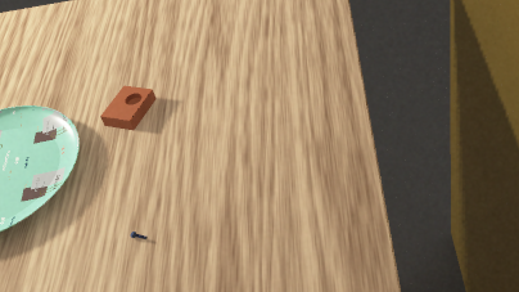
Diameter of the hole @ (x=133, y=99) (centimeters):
2.4 cm
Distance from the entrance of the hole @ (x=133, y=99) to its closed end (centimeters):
0.8 cm
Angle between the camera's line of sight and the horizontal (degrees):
43°
